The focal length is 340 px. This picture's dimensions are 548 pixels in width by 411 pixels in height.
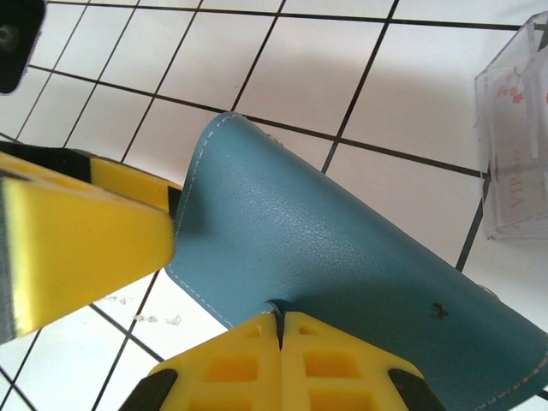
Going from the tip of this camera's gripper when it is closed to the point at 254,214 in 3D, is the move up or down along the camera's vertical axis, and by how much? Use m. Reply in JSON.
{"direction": "up", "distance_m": 0.033}

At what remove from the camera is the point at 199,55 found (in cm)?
32.4

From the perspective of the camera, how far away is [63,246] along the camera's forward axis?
0.077 metres

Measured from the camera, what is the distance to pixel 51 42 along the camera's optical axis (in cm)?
44.9

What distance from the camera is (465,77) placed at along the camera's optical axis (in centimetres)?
21.7

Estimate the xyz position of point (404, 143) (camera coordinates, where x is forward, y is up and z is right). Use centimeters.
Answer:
(22.2, 4.3, 8.6)

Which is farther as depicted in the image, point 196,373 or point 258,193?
point 258,193

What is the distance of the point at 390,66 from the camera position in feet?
0.789

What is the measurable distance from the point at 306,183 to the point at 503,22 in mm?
218

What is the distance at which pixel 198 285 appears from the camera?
10.4 cm

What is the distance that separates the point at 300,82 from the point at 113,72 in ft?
0.763

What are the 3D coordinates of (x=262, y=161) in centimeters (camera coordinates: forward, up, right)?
(9.5, 1.3, -0.3)

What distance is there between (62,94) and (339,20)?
1.103 feet

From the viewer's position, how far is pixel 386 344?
8.8cm

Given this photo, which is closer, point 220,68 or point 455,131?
point 455,131

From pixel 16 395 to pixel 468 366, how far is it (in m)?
0.379

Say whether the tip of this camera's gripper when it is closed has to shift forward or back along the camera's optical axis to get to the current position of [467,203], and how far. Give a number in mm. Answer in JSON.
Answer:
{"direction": "forward", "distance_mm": 104}

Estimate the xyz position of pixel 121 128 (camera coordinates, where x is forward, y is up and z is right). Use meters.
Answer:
(0.343, 0.083, -0.156)

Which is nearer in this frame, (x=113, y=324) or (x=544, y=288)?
(x=544, y=288)

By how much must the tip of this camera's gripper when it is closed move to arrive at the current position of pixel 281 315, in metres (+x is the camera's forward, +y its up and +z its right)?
(0.001, 0.005, 0.000)

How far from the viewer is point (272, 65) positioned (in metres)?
0.284

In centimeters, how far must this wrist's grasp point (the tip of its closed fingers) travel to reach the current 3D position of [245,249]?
2.5

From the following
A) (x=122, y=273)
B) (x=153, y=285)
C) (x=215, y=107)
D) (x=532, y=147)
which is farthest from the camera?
(x=215, y=107)

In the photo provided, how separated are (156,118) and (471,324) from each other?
31.5cm

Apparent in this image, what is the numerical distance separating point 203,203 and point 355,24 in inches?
9.06

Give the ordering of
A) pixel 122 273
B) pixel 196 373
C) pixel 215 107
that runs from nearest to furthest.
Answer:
pixel 196 373 → pixel 122 273 → pixel 215 107

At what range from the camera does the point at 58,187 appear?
79mm
